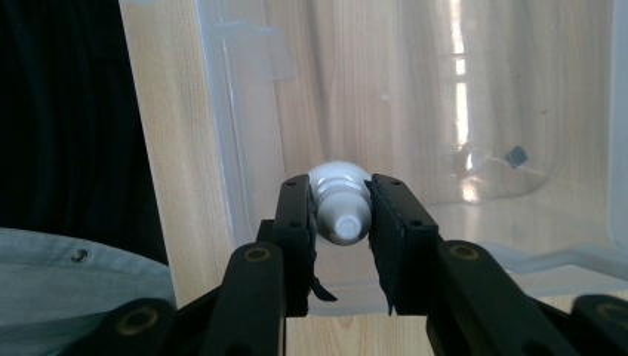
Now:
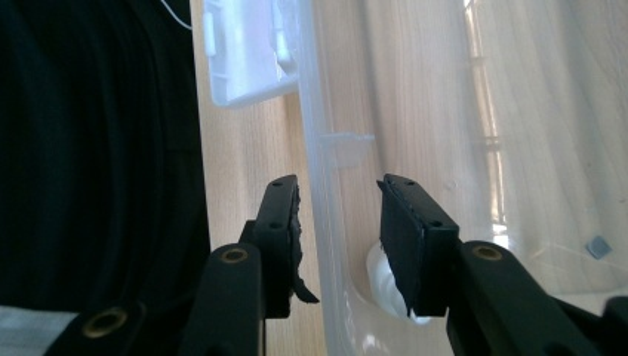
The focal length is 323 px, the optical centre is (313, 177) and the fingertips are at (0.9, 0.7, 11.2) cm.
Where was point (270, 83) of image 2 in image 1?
out of view
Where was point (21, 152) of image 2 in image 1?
out of view
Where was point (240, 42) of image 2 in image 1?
out of view
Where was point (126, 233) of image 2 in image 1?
[60, 149]
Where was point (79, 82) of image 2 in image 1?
out of view
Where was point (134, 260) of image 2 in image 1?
[73, 177]
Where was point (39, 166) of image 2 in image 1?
out of view
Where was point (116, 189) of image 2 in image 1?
[39, 101]
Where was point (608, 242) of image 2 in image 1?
[525, 152]
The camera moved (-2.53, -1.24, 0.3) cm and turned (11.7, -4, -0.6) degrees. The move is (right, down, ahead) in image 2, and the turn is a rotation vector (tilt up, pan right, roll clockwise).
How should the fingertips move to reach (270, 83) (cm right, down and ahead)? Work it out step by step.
Match in image 1: out of view, so can't triangulate
Depth by eye ≈ 13.0 cm
Right of the camera = (x - centre x) × depth / focal length = (270 - 313) × 13.0 / 323 = -1.7 cm
Down from the camera = (y - centre y) × depth / focal length = (83 - 177) × 13.0 / 323 = -3.8 cm
Offset = (right, down, depth) - fingertips = (-1.7, -3.8, 13.0) - (0.9, 0.7, 11.2) = (-2.6, -4.5, 1.8) cm
If I closed now, would that point be between the fingertips? no
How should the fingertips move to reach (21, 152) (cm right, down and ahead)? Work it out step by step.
Match in image 1: out of view, so can't triangulate
Depth by eye ≈ 18.3 cm
Right of the camera ≈ -16.7 cm
Down from the camera ≈ -1.5 cm
Offset = (right, down, depth) - fingertips = (-16.7, -1.5, 18.3) - (0.9, 0.7, 11.2) = (-17.6, -2.2, 7.1) cm
If I closed now, would that point be between the fingertips? no
